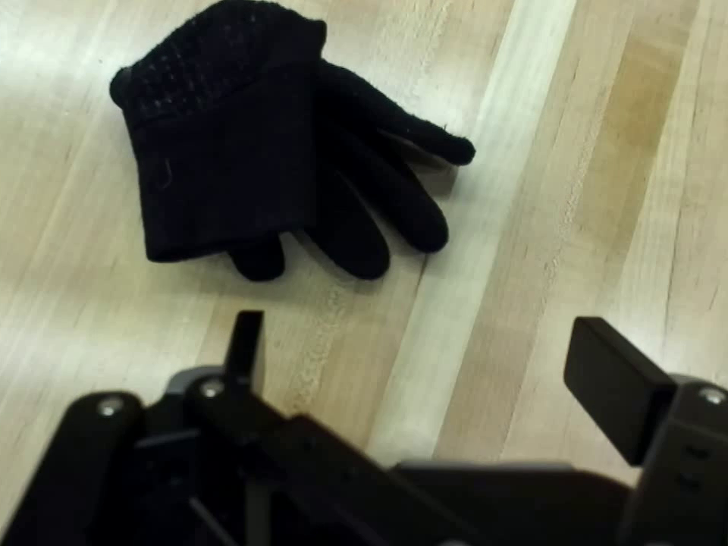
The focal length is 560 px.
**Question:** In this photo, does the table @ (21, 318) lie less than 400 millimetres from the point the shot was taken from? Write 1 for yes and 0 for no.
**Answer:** 1

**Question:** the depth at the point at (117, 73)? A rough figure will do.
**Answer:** ~22 centimetres

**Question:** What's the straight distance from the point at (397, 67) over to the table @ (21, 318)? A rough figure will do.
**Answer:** ~20 centimetres

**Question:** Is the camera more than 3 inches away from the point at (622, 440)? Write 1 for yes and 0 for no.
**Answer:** 1

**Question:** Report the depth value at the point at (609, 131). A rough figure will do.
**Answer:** ~26 centimetres

